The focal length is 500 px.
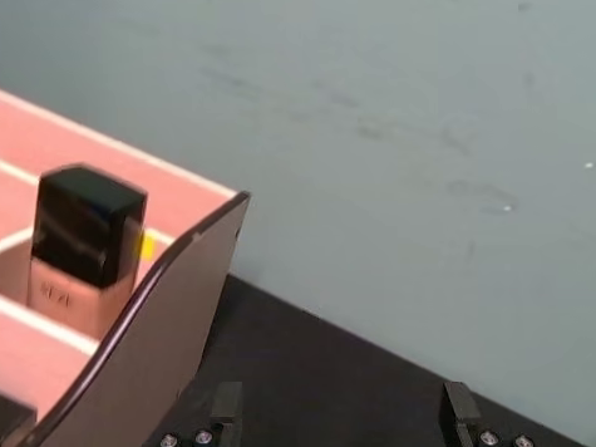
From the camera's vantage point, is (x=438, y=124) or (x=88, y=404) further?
(x=438, y=124)

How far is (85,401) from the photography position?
17.4cm

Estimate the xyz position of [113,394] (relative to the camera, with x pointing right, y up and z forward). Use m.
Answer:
(-0.074, -0.069, 0.199)

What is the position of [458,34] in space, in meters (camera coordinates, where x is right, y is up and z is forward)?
(0.114, 0.133, 0.348)

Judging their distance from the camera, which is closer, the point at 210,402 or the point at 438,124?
the point at 210,402

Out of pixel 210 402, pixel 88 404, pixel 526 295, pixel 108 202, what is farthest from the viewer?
pixel 526 295

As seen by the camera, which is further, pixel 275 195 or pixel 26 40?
pixel 26 40

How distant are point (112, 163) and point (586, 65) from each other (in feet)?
1.02

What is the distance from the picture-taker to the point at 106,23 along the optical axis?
44.1 centimetres

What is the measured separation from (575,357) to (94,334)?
1.210ft

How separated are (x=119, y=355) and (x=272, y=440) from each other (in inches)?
5.88

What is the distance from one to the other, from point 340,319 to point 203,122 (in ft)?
0.71

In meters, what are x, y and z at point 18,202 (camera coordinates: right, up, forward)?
(-0.138, 0.010, 0.248)

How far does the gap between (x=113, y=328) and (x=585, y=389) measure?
1.290 feet

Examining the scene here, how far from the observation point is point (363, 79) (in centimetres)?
38.1

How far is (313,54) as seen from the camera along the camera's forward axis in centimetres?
38.9

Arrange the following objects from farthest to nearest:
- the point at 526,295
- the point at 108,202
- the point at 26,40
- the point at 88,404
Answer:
1. the point at 26,40
2. the point at 526,295
3. the point at 108,202
4. the point at 88,404

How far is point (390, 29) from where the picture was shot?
0.36 metres

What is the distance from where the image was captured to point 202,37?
1.361ft

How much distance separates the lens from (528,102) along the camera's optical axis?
0.34m

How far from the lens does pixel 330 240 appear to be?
43.4 centimetres

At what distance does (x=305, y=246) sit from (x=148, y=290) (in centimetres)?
26.1

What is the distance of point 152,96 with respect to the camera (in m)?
0.45
